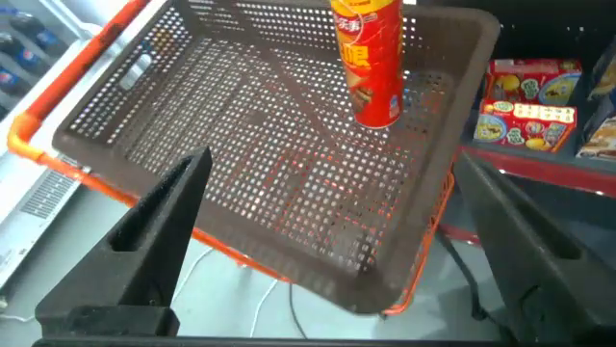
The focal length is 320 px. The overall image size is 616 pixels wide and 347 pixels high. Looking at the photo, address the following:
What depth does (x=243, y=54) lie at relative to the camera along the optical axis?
54.3 cm

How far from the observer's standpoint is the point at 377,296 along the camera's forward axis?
0.254 metres

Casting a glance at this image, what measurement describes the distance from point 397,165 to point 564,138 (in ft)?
1.372

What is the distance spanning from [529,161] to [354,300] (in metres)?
0.558

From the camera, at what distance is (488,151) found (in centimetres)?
64.1

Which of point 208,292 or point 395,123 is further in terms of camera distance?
point 208,292

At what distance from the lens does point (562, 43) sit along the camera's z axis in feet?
1.984

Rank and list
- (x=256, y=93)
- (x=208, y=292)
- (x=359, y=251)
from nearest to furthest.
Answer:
1. (x=359, y=251)
2. (x=256, y=93)
3. (x=208, y=292)

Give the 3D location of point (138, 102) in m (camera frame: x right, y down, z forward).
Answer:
(-0.293, -0.130, 0.541)

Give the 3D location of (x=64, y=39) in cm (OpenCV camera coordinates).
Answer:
(-102.9, -58.8, 131.9)

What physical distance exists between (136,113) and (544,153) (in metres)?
0.768

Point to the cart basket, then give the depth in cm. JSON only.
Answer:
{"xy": [221, 144], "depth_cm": 46.4}

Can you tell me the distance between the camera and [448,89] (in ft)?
1.346

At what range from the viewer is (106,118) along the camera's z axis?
50.8 cm

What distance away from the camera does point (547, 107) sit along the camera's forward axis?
567mm

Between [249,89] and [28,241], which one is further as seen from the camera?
[28,241]

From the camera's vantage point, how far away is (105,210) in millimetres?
1510

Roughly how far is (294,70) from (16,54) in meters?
1.381
